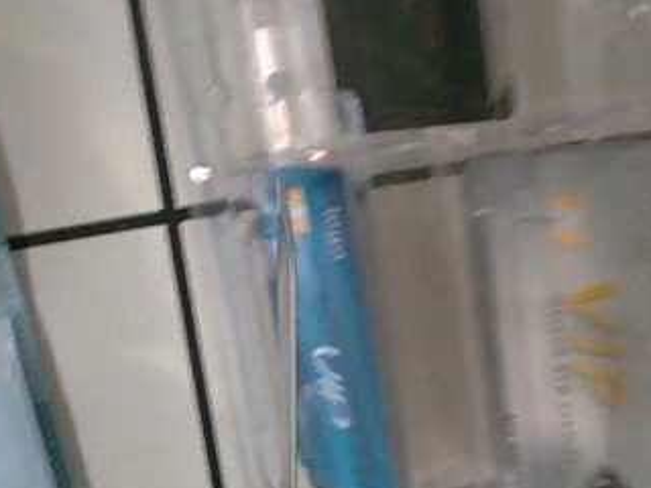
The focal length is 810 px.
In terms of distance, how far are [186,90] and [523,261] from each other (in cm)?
9.5

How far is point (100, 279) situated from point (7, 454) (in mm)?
50

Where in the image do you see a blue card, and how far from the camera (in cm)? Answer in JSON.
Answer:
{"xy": [340, 377], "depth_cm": 18.9}

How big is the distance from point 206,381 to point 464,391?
78 mm

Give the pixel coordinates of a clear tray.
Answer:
(635, 194)

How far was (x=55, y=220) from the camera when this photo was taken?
0.663 ft

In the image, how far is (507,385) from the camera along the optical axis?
0.18 m

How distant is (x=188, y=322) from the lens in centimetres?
21.5

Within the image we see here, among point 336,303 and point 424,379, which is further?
point 424,379

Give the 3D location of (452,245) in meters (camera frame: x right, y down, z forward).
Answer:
(0.036, 0.001, 0.234)

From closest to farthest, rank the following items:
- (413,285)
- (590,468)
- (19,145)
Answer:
(590,468), (19,145), (413,285)

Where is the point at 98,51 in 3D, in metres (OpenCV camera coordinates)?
(-0.057, -0.048, 0.200)

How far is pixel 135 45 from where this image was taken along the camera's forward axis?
0.666ft

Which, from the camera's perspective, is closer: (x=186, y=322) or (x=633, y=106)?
(x=186, y=322)

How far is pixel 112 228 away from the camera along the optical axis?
207 mm

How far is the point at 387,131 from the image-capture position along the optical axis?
0.17 meters

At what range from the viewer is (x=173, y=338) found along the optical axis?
215 mm

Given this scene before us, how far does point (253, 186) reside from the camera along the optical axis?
0.702 ft

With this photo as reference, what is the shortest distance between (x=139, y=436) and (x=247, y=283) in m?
0.05
